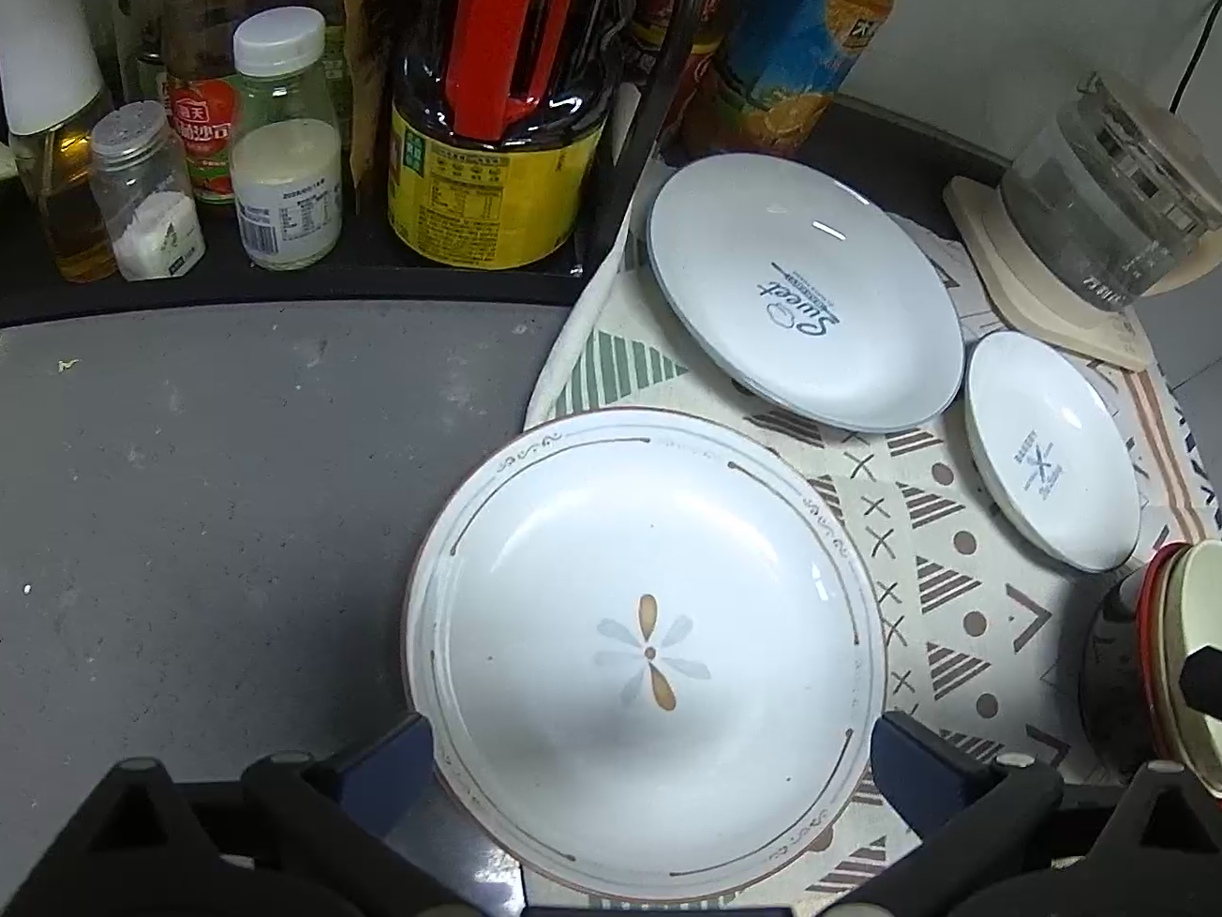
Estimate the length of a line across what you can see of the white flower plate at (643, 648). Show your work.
Real size ≈ 20.2 cm
Edges: (557, 421), (734, 888)
Size in pixels = √((734 - 557)² + (888 - 421)²) = 499 px
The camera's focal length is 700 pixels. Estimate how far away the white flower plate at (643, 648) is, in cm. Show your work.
Depth = focal length · real size / size in pixels = 700 · 20.2 / 499 = 28.3 cm
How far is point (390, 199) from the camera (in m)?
0.295
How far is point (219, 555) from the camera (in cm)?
26.0
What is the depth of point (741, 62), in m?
0.344
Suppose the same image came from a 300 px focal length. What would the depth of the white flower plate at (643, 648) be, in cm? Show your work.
Depth = focal length · real size / size in pixels = 300 · 20.2 / 499 = 12.1 cm
